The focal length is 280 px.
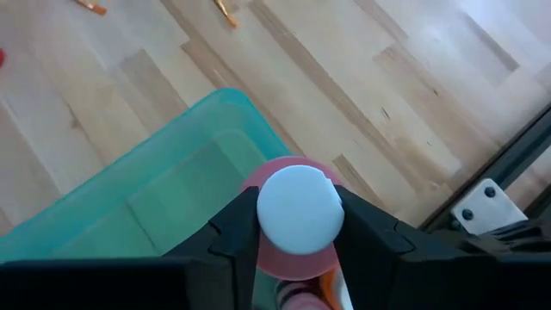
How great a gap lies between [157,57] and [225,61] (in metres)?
0.068

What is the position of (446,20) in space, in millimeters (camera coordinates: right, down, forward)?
(190, -147, 307)

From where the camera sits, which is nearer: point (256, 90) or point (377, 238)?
point (377, 238)

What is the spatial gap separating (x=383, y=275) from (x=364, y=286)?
0.013 m

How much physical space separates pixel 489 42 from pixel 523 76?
1.95 inches

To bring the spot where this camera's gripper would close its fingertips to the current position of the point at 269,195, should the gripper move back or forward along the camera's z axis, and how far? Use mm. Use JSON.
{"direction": "back", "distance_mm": 20}

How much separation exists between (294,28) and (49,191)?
0.278m

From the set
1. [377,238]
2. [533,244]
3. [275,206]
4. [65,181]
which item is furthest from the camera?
[65,181]

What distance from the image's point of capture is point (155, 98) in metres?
0.268

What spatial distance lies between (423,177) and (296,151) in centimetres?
12.4

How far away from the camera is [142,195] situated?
248 mm

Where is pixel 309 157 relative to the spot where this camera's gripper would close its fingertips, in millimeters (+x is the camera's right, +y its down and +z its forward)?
(23, -15, 155)

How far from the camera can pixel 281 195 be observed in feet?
0.293

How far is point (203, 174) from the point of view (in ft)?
0.837

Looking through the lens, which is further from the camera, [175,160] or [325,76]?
[325,76]

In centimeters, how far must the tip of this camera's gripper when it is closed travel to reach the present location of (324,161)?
16.0

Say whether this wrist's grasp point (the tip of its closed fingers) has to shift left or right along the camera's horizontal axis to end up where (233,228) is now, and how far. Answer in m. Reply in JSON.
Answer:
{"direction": "left", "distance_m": 0.021}

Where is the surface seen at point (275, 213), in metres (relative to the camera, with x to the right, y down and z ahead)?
(0.001, 0.019, 0.087)

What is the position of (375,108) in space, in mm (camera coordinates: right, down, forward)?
(102, -45, 280)

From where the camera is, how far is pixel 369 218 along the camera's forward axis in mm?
77

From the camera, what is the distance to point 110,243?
0.237 metres

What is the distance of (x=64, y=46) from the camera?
10.82 inches

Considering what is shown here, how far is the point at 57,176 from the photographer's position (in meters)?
0.247

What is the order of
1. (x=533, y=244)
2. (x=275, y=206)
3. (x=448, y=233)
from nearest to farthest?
1. (x=275, y=206)
2. (x=533, y=244)
3. (x=448, y=233)

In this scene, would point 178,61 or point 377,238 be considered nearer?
point 377,238

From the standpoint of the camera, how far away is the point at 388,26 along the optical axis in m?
0.301

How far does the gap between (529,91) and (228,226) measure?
0.367 metres
